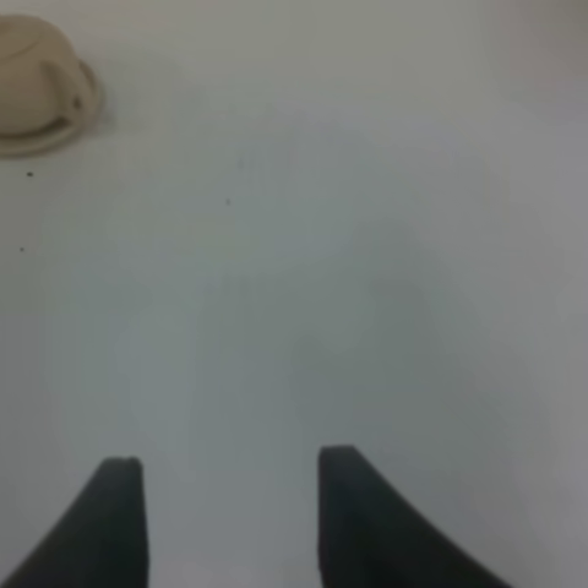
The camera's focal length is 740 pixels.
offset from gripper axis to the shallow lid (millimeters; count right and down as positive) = -112, -41
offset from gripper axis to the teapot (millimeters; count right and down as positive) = -102, -6
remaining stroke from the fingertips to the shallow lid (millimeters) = 402
